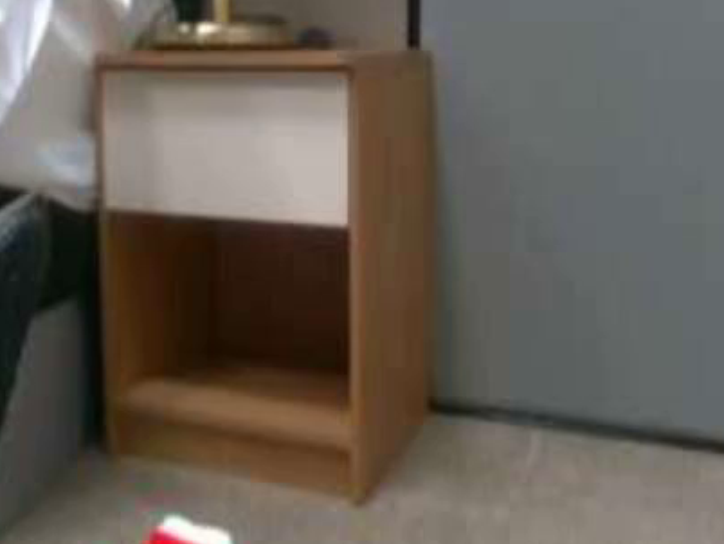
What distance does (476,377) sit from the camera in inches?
53.49

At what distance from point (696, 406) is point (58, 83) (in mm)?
925

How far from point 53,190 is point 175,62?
0.21 m

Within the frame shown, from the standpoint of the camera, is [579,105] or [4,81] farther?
[579,105]

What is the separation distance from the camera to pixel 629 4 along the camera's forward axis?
116.4 centimetres

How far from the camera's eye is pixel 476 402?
1.37 meters

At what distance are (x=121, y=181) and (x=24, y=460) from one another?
0.30m

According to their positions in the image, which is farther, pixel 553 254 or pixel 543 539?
pixel 553 254

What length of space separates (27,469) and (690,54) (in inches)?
37.11

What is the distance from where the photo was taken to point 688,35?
1.14 m

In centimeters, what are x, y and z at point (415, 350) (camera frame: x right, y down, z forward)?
(7.4, 8.3, 126.5)

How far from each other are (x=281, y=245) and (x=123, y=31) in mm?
369

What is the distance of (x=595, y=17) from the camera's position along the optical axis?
3.887 feet

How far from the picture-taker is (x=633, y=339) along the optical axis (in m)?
1.25

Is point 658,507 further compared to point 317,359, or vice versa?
point 317,359

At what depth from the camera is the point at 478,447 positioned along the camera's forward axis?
1.20 meters

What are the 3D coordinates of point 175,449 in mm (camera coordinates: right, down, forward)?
(-256, 181, 1198)

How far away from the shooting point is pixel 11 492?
106.2cm

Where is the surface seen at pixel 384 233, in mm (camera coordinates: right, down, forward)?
(27, -38, 1131)

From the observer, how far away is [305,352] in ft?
4.71

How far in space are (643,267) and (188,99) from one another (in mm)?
644
